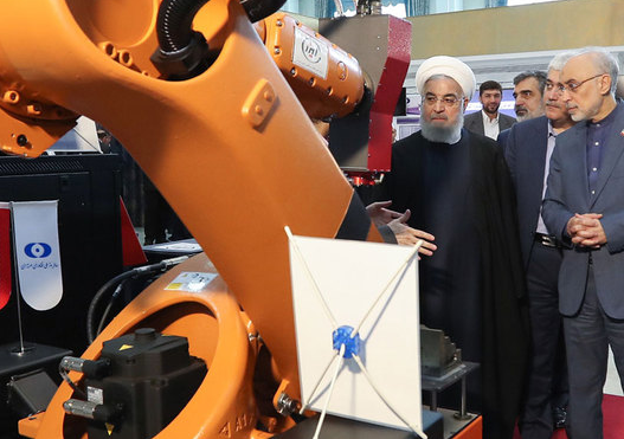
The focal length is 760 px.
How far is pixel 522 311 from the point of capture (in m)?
3.06

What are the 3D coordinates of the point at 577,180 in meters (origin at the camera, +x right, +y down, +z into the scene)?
(0.96, -0.14, 2.78)

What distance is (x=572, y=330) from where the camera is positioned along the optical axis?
110 inches

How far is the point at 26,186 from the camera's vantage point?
6.84 feet

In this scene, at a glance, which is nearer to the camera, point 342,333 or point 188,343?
point 342,333

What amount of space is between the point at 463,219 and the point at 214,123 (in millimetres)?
1938

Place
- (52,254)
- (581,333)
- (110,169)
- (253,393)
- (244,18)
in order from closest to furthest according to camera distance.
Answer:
1. (244,18)
2. (253,393)
3. (52,254)
4. (110,169)
5. (581,333)

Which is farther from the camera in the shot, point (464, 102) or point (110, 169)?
point (464, 102)

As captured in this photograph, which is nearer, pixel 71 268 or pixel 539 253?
pixel 71 268

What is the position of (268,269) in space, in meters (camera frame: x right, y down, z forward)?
(-0.08, 0.09, 1.38)

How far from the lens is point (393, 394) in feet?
4.19

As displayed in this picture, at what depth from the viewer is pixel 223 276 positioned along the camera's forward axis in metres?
1.40

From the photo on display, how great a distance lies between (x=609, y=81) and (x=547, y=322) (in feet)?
3.38

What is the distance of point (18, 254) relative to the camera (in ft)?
6.03

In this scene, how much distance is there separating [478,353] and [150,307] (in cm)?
165

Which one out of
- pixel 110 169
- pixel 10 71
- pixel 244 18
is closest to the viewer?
pixel 10 71

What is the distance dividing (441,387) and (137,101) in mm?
926

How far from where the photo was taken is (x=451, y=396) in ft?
9.87

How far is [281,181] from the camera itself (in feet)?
4.32

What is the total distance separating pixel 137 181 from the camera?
9.84 metres

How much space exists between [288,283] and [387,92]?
546 millimetres

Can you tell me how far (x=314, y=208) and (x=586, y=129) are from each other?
177cm

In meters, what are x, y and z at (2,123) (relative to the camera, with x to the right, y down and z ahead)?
(-0.44, -0.14, 1.08)
